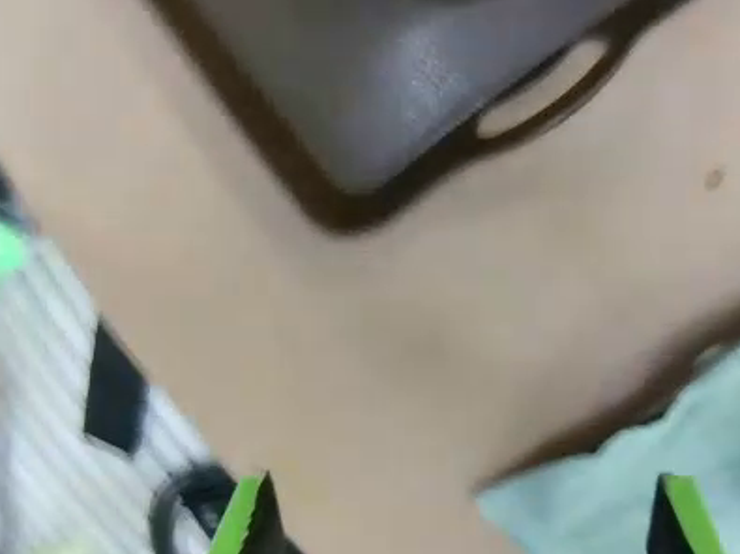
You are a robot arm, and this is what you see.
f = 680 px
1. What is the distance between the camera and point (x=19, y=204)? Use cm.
58cm
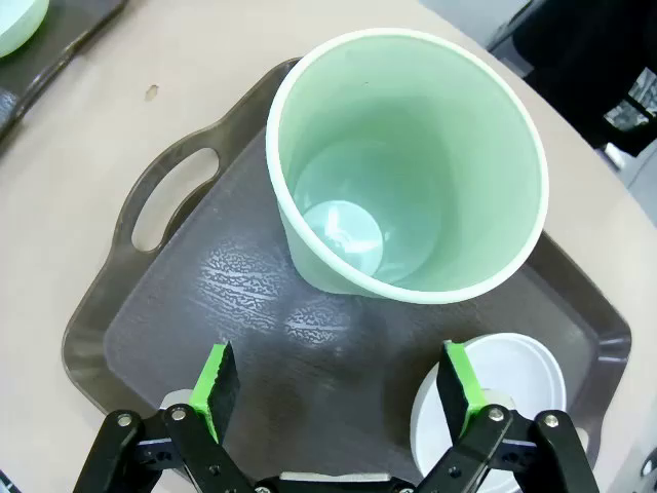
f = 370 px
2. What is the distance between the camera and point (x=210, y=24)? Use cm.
28cm
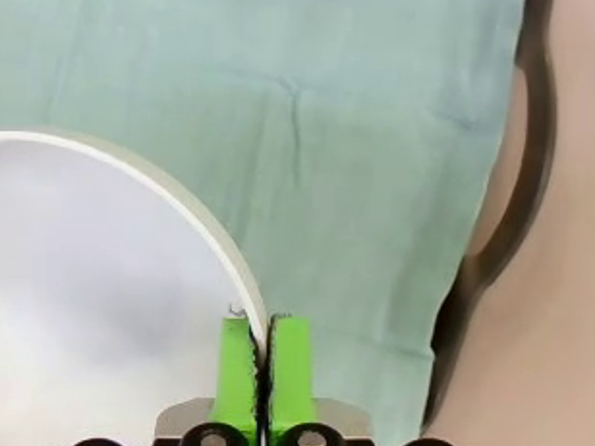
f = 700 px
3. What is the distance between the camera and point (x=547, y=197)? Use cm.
31cm
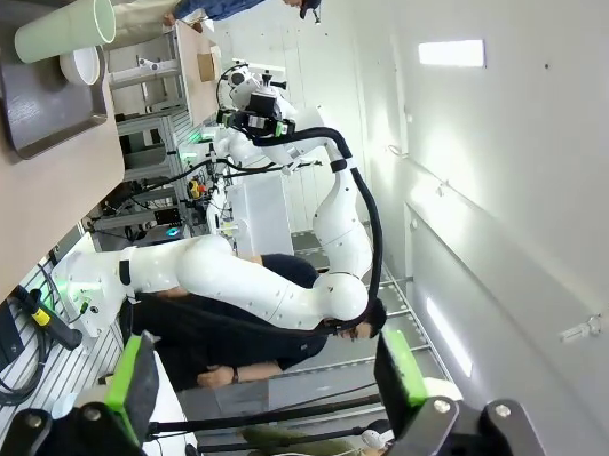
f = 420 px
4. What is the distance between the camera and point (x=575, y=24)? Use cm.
159cm
